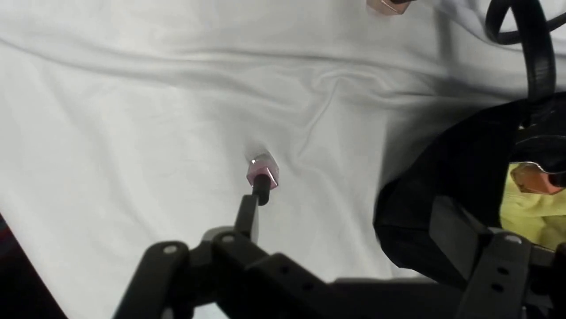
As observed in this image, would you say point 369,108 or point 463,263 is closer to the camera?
point 463,263

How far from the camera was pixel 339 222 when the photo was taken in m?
0.397

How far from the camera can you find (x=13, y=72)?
33.7cm

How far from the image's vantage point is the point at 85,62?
331 mm

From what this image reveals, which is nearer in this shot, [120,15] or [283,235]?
[120,15]

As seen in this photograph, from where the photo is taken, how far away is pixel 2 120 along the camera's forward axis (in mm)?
355

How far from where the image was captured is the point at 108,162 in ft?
1.207

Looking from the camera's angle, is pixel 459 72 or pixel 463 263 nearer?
pixel 463 263

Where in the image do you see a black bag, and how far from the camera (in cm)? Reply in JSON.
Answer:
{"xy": [442, 177], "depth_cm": 28.7}

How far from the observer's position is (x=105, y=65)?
332mm

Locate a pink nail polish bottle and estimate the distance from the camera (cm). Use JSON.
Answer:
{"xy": [264, 168], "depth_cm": 33.8}

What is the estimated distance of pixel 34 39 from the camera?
1.067ft

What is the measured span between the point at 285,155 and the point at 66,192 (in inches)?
10.26

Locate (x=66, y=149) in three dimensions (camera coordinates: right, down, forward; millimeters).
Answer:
(-244, -14, 363)

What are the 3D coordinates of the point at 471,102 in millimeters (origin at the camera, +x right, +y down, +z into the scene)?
(197, -62, 341)

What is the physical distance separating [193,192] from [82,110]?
14.6 centimetres

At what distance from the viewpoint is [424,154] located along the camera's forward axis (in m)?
0.328

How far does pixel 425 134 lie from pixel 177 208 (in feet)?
0.978

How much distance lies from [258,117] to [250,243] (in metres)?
0.249

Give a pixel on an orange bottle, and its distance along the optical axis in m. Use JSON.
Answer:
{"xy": [533, 178], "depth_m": 0.329}
